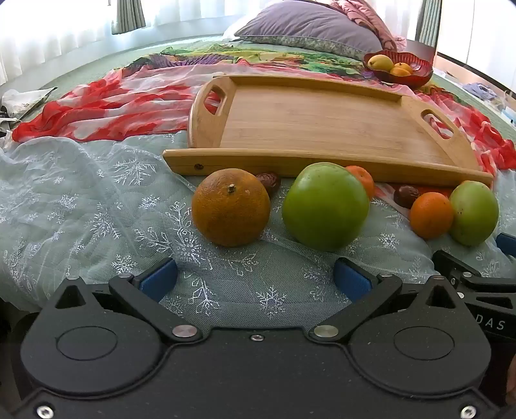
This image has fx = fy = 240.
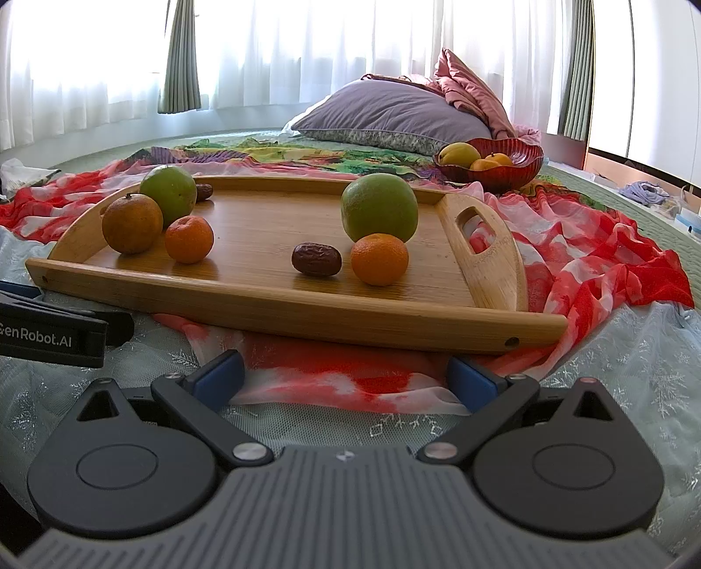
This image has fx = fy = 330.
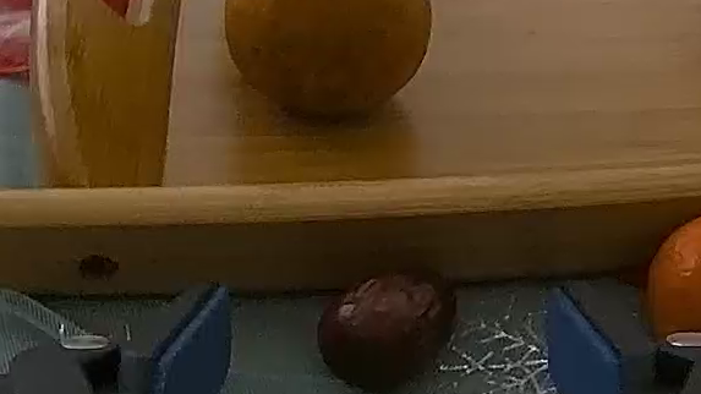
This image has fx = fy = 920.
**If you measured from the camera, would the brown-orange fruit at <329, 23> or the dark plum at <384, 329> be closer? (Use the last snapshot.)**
dark plum

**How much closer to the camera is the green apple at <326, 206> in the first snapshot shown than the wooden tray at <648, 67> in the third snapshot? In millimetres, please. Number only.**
141

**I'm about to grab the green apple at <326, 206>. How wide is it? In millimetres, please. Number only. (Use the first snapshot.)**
51

